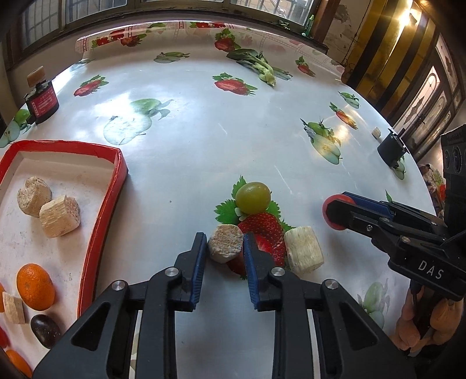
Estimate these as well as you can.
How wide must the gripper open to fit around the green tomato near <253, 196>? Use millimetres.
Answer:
28 mm
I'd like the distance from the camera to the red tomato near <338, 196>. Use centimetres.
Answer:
13 cm
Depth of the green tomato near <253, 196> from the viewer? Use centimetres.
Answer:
13 cm
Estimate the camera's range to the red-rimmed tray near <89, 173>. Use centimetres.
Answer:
14 cm
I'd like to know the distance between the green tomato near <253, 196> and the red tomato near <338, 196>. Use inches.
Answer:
3 in
